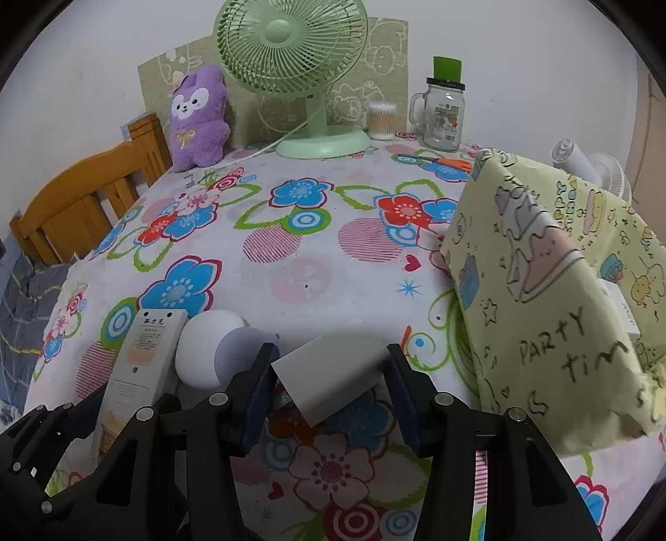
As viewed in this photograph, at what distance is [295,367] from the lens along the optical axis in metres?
0.10

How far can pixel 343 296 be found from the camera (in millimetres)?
176

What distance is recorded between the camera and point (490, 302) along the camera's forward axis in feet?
0.36

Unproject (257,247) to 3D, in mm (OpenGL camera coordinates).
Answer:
(-65, 33, -219)

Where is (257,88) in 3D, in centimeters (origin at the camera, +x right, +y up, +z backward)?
(-10.7, 28.4, -27.8)

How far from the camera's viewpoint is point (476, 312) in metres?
0.13

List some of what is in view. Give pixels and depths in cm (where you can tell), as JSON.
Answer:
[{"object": "purple plush toy", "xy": [198, 119], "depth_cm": 35.1}, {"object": "white rectangular block", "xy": [333, 373], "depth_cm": 9.8}, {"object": "cotton swab box", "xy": [381, 121], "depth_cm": 41.1}, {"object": "glass jar mug", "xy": [443, 115]}, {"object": "green fan", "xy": [300, 63]}]

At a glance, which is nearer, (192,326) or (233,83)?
(192,326)

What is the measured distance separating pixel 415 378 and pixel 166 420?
0.09 meters

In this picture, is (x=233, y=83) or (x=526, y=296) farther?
(x=233, y=83)

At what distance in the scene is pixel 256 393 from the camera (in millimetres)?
81

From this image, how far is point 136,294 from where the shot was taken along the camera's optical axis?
19.0cm

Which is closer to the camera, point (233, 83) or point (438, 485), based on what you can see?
point (438, 485)

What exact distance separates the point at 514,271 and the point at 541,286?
0.067ft

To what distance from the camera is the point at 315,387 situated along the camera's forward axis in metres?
0.09

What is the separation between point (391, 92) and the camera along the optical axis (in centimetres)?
42.4

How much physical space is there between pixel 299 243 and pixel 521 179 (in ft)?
0.60

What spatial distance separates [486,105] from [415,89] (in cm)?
19.5
